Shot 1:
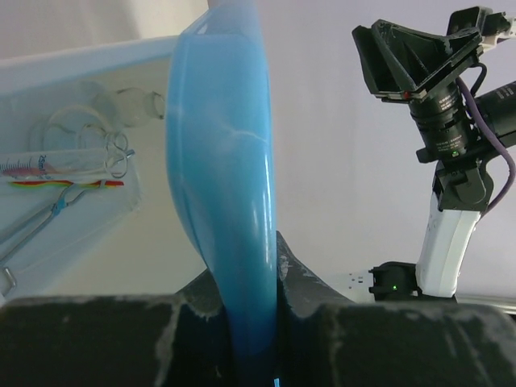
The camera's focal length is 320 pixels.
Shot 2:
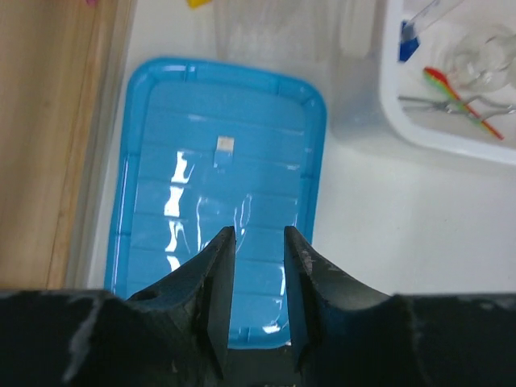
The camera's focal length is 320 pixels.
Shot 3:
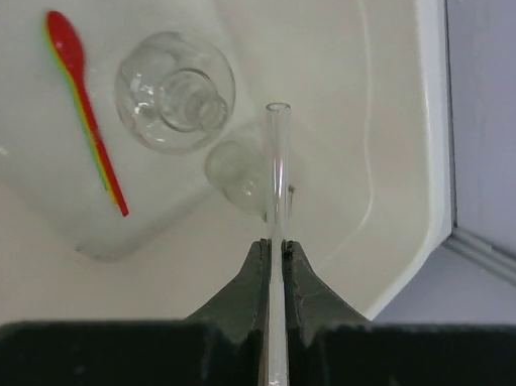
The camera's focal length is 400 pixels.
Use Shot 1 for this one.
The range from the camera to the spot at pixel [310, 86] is 76.2 cm.
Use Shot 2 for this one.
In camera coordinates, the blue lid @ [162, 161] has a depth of 37.6 cm.
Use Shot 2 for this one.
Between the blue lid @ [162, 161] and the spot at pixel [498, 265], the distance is 47.4 cm.
